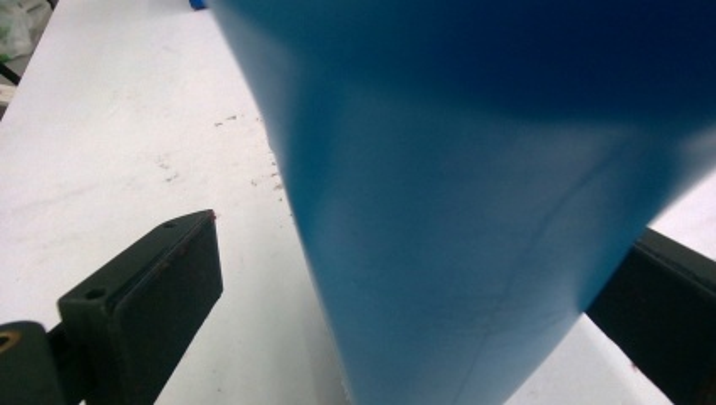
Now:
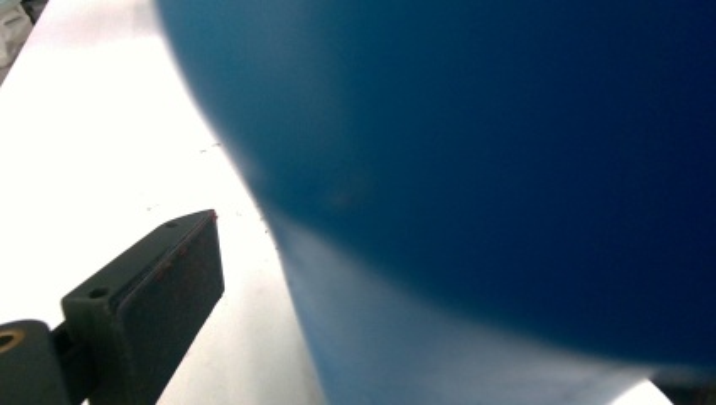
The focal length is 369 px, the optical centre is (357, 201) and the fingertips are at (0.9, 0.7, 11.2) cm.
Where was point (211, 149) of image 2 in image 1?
[226, 122]
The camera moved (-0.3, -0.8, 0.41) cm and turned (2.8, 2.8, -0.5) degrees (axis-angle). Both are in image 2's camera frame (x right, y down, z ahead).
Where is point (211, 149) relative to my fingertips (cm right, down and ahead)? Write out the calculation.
In image 1: (226, 122)
Lens distortion: small
Without the rotation = (226, 122) rotated by (-2.8, -2.8, 0.5) degrees = (207, 138)
Parallax in y = 138 - 149 = -11 px
Pixels from centre = 138 - 201 = -63 px
Depth = (focal length * move down - pixels from centre * move ahead) / parallax = (369 * (-0.8) - (-63) * 0.41) / (-11) = (-295.2 - (-25.83)) / (-11) = -269.37 / (-11) = 24.5 cm
Right of the camera = (x - centre x) * depth / focal length = (211 - 357) * 24.5 / 369 = -9.7 cm
Down from the camera = (y - centre y) * depth / focal length = (149 - 201) * 24.5 / 369 = -3.5 cm
From the fingertips = (right, down, depth) - fingertips = (-9.7, -3.5, 24.5) - (0.9, 0.7, 11.2) = (-10.6, -4.2, 13.3) cm
Between the fingers? no
